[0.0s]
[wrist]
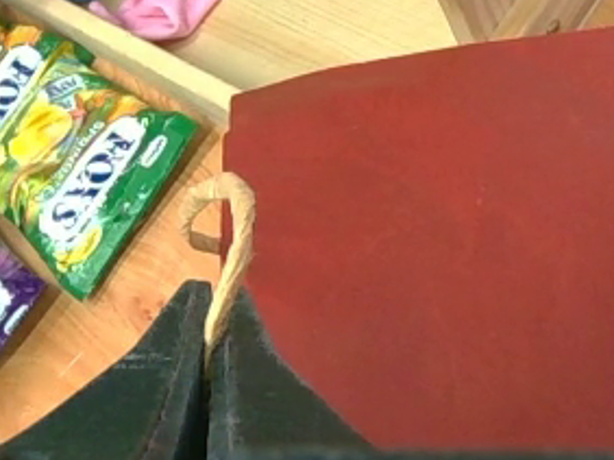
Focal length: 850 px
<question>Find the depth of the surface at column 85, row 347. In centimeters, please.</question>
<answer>54.3 cm.</answer>
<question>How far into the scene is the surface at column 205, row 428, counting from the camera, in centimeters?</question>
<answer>9.1 cm.</answer>
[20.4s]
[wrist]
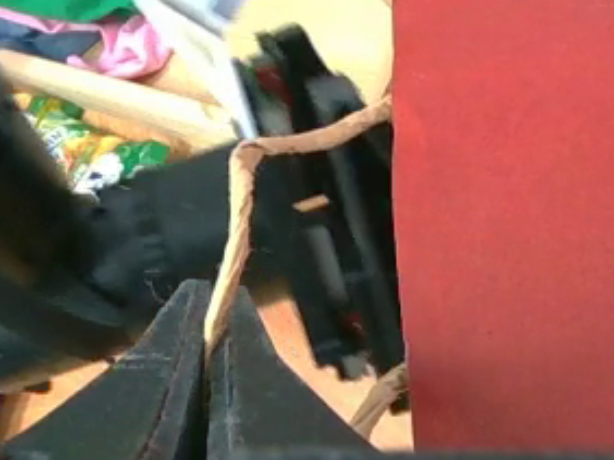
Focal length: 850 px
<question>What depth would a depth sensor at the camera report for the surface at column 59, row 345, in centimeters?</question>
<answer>25.4 cm.</answer>
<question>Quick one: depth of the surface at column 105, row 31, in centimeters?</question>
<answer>63.4 cm.</answer>
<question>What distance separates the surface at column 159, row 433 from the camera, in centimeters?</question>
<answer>8.2 cm.</answer>
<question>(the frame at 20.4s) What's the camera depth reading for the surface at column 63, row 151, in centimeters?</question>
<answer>61.3 cm.</answer>
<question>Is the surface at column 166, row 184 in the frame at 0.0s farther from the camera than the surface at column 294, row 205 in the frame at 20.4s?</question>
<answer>Yes.</answer>
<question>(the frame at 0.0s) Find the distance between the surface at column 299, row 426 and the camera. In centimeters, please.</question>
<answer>8.6 cm.</answer>
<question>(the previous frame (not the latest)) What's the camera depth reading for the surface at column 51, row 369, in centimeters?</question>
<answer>54.8 cm.</answer>
